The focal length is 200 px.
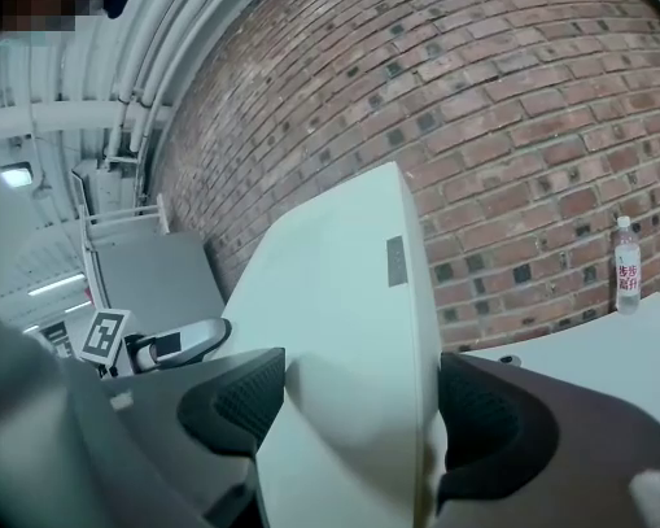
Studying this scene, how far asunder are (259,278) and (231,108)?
37.87 inches

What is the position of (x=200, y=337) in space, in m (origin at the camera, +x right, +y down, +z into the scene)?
(-0.126, 0.070, 0.169)

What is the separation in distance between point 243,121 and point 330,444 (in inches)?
37.90

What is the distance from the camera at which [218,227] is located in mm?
944

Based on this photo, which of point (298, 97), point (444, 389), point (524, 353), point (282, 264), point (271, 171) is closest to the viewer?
point (444, 389)

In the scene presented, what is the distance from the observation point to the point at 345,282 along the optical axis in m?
0.107

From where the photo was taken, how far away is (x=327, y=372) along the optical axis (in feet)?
0.279

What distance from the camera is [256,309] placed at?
14.4 cm

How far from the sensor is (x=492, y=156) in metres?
0.297

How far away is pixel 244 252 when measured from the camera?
0.857 meters

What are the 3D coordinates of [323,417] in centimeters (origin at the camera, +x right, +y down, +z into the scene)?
(-0.5, 6.6, 7.3)

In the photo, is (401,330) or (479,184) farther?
(479,184)

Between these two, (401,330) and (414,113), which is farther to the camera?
(414,113)

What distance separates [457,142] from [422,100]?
132 millimetres

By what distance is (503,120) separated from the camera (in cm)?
25.7

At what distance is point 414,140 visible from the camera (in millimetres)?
382

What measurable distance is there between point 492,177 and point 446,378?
1.465 feet

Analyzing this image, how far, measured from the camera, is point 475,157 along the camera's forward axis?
319 mm

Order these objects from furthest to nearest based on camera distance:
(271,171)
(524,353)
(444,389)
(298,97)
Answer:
(271,171), (298,97), (524,353), (444,389)

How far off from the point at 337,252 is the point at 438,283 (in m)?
0.413

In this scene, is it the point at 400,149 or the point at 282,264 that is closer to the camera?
the point at 282,264

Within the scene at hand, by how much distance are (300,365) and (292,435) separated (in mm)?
35

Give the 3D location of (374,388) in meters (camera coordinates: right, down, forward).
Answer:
(0.016, 0.049, 0.068)
